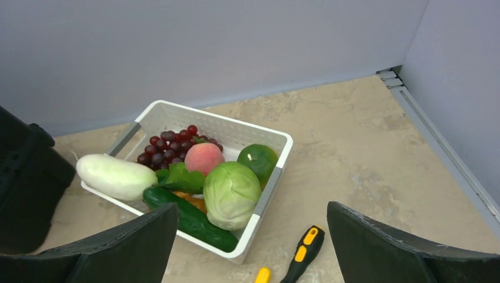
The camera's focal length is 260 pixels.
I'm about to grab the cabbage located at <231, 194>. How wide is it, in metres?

0.080

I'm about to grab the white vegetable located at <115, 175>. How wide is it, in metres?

0.057

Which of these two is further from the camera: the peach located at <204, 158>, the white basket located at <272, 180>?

peach

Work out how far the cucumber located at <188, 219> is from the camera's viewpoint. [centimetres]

35.6

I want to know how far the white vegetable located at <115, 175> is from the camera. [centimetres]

37.6

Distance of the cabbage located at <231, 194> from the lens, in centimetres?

34.5

